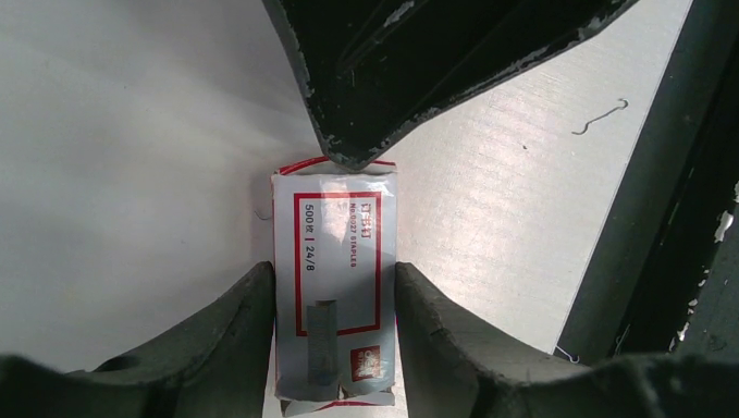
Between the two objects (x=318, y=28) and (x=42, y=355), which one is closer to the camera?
(x=318, y=28)

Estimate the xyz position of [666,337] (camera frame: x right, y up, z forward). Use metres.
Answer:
(0.107, -0.047, 0.173)

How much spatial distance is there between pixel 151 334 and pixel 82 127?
0.224 feet

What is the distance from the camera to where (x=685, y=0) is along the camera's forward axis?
0.16 meters

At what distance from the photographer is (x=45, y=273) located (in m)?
0.14

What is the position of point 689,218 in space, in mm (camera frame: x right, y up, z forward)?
(114, -3, 174)

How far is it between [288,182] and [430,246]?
0.06 m

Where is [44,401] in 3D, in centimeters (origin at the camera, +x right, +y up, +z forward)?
(-2.7, -1.6, 3.6)

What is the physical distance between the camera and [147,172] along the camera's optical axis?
0.14m

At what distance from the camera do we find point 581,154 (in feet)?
0.54

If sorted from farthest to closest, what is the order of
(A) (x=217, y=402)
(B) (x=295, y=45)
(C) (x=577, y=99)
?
(C) (x=577, y=99) > (B) (x=295, y=45) > (A) (x=217, y=402)

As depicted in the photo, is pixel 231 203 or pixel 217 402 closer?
pixel 217 402

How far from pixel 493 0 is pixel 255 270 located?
9.1 centimetres

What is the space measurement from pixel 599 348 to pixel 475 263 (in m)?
0.06

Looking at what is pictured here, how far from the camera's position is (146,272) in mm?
145

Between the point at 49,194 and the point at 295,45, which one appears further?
the point at 49,194

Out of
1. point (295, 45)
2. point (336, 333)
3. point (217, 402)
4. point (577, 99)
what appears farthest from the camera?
point (577, 99)

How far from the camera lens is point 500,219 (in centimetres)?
16.1

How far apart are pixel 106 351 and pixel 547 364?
5.33 inches

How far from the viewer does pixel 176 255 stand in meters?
0.15

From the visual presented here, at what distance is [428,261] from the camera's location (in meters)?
0.16

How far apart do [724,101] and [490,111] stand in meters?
0.09

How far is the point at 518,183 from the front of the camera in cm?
16.1
